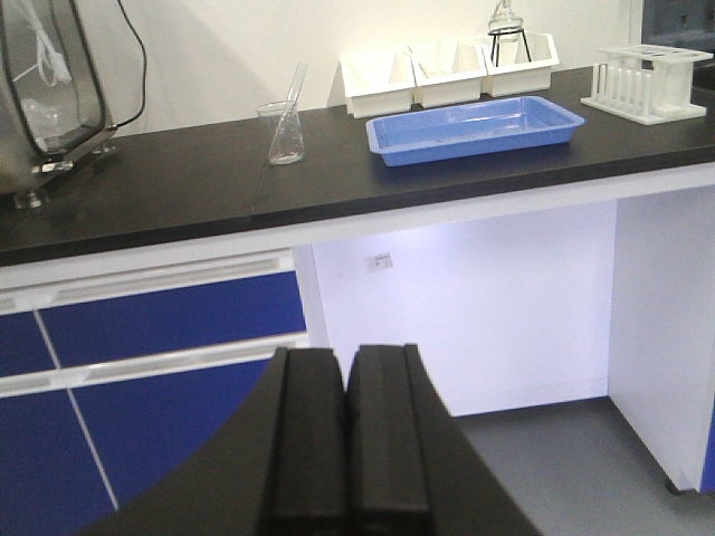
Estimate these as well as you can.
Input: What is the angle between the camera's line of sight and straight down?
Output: Around 63 deg
